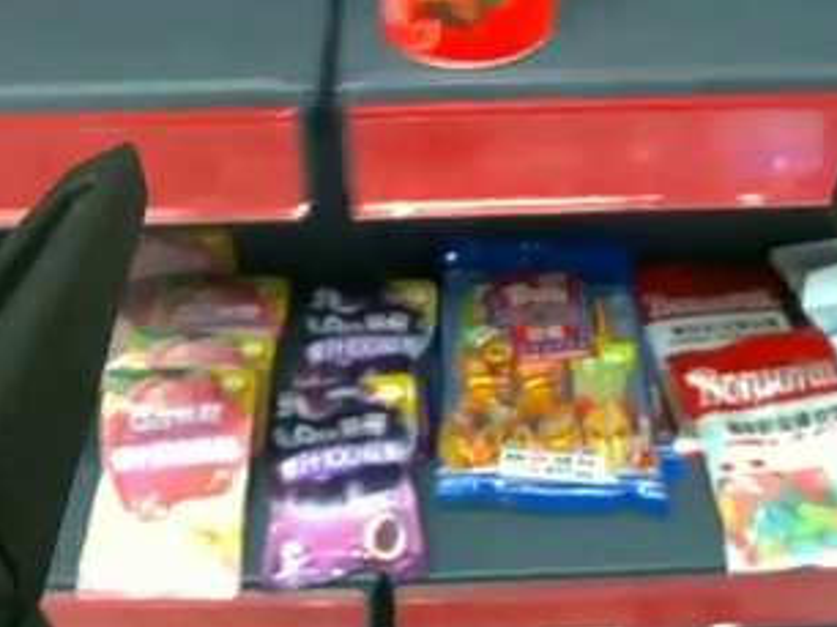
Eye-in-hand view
Can you estimate how wide the snack packets actually is?
=> About 162 millimetres
